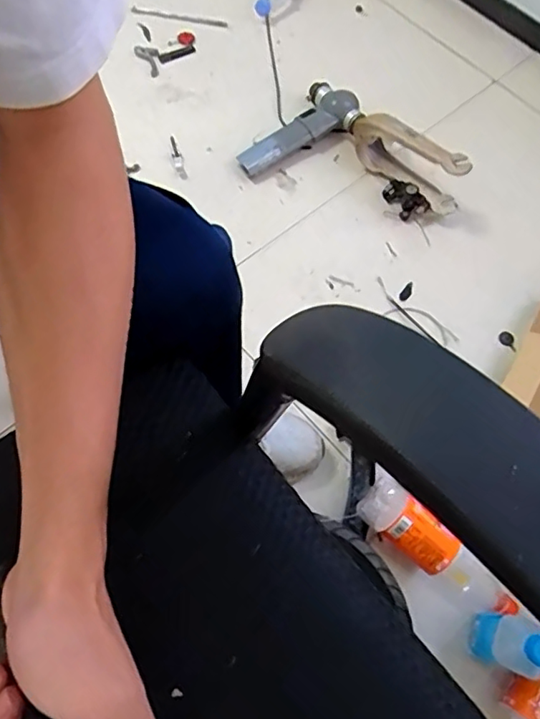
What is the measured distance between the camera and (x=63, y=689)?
8.83 inches

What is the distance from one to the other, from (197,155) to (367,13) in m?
0.518

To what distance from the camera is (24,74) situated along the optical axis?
0.832 ft

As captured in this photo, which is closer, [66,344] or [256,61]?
[66,344]

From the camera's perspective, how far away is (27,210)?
0.287 metres

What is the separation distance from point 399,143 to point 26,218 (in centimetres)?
88.0

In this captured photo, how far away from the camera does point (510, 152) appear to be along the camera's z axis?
3.811ft

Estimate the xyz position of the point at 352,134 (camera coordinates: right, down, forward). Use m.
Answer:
(0.153, -0.417, 1.054)

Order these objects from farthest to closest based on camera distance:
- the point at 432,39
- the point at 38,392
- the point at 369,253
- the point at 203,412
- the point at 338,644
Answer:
the point at 432,39, the point at 369,253, the point at 203,412, the point at 338,644, the point at 38,392

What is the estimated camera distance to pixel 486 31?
1.144 meters

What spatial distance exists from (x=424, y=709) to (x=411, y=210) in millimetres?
852

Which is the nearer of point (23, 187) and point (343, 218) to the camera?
point (23, 187)

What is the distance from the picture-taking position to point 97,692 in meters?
0.223

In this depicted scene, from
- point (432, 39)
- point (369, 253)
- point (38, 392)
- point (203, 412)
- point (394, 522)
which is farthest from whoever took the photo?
point (432, 39)

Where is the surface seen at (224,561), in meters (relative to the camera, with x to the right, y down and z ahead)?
(-0.027, 0.121, 0.345)

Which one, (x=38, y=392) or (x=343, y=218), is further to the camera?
(x=343, y=218)

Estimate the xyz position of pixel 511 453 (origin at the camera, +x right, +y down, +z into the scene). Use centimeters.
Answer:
(7.3, 2.8, 17.4)

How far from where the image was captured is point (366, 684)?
1.077 feet

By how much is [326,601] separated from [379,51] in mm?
1211

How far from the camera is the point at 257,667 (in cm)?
32.5

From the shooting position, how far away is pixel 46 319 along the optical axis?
0.278 metres

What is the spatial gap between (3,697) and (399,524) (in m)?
0.560

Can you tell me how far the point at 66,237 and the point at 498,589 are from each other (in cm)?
71.9
